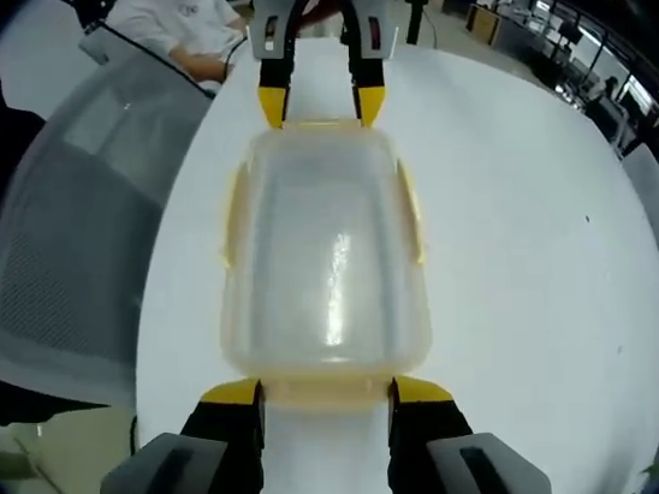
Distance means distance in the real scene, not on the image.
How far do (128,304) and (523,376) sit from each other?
0.407 meters

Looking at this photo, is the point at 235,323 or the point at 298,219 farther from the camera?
the point at 298,219

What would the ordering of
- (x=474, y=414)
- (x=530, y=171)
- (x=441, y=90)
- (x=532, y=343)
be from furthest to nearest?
(x=441, y=90), (x=530, y=171), (x=532, y=343), (x=474, y=414)

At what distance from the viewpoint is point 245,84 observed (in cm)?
34.5

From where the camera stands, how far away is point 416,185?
0.249 meters

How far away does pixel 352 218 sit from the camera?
19.3 cm

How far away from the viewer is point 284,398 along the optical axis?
0.105 meters

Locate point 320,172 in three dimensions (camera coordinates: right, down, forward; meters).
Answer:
(-0.007, -0.063, 0.207)

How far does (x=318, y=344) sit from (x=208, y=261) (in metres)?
0.128

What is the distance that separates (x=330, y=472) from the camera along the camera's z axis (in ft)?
0.453

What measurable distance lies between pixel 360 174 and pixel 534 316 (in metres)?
0.224

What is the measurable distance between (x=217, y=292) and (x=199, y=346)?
5.0cm

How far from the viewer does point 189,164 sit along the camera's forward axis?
266 mm

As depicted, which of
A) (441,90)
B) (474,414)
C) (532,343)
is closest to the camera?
(474,414)

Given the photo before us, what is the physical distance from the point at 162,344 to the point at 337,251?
0.571ft

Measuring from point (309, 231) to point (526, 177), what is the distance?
1.029 ft

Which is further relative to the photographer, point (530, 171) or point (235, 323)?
point (530, 171)

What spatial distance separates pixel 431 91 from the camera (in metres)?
0.342

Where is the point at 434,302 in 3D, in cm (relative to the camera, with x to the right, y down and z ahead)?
(8.9, 4.6, 19.8)

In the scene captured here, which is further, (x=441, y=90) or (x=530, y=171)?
(x=441, y=90)

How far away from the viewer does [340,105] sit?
1.015ft

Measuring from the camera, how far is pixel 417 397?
8.1cm

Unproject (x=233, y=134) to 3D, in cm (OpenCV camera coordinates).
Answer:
(-12.0, -14.6, 28.6)
